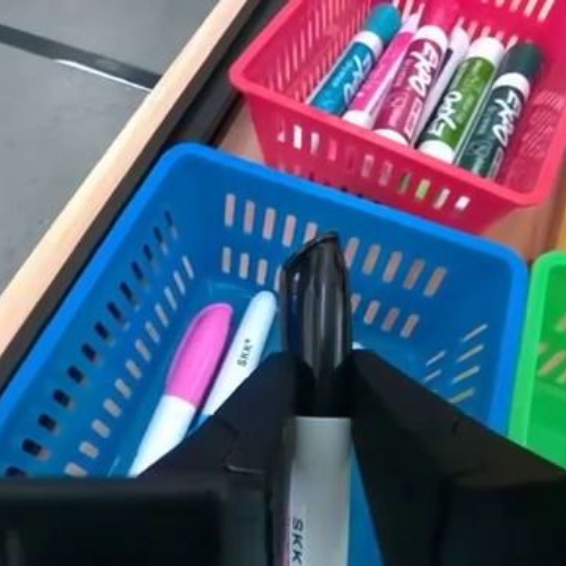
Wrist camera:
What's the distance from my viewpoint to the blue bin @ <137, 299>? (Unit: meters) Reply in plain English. The estimated depth of the blue bin @ <137, 299> from the camera is 0.155 meters.
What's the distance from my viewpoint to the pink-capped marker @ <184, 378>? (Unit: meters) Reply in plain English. The estimated depth of the pink-capped marker @ <184, 378> from the camera is 0.167 meters.
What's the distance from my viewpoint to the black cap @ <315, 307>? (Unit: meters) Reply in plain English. The estimated depth of the black cap @ <315, 307> from the camera is 0.102 meters.
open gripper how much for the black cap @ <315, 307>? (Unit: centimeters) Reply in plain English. The physical width of the black cap @ <315, 307> comes out to 1.3 centimeters.
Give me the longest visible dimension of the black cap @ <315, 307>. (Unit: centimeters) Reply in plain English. Along its longest axis, the black cap @ <315, 307> measures 3.6 centimeters.
